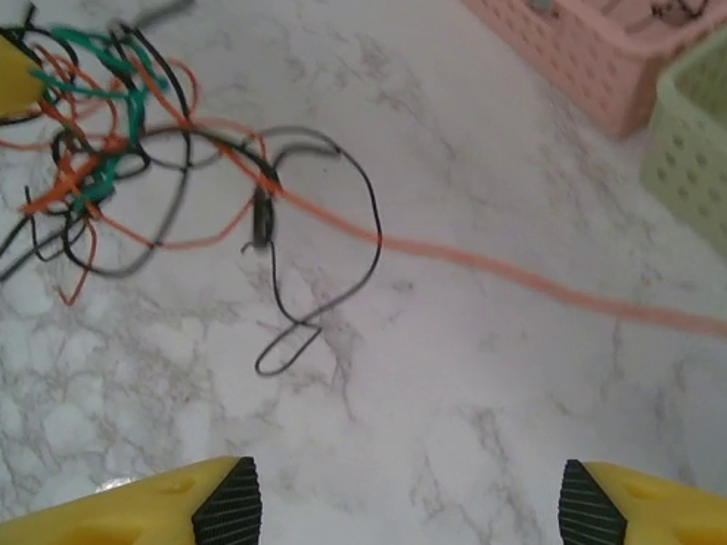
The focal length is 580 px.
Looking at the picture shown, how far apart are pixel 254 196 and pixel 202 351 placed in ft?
0.334

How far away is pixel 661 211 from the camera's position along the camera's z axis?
12.66 inches

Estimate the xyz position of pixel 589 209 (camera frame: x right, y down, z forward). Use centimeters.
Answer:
(13.2, -3.7, 32.9)

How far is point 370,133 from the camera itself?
0.379m

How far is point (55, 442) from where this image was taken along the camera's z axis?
32.2cm

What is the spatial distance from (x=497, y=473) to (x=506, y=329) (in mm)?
74

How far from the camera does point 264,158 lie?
0.384 m

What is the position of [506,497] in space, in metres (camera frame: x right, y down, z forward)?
(0.068, 0.107, 0.273)

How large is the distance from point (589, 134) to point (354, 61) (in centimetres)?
17.0

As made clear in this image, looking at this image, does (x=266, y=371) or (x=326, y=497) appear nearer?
(x=326, y=497)

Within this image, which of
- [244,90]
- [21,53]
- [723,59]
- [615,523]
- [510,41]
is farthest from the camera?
[244,90]

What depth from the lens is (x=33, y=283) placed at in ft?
1.214

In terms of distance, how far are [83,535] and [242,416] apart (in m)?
0.244

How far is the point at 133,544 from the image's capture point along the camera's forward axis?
2.80 inches

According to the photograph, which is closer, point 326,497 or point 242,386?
point 326,497

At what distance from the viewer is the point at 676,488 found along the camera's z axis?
2.95 inches

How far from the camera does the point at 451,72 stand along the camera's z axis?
39.0 cm

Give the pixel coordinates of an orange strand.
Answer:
[555,286]
